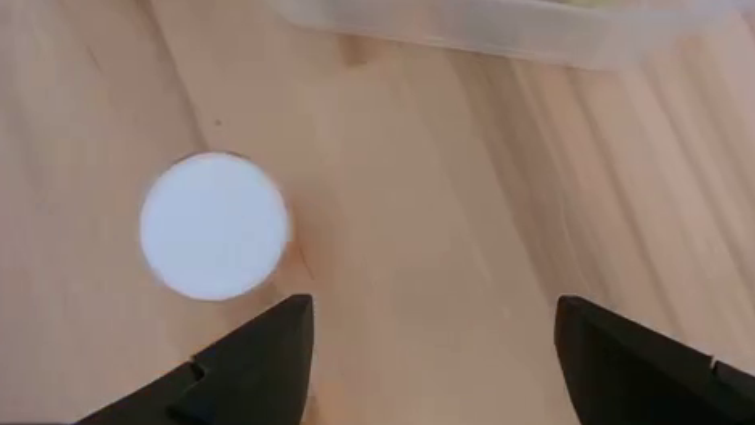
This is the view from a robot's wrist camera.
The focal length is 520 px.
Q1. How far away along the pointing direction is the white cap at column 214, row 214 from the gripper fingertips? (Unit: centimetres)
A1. That'd be 5.2 cm.

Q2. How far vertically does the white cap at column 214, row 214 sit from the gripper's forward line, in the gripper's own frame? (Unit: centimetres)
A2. Go 0.4 cm up.

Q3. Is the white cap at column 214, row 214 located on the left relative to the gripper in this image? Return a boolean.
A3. true

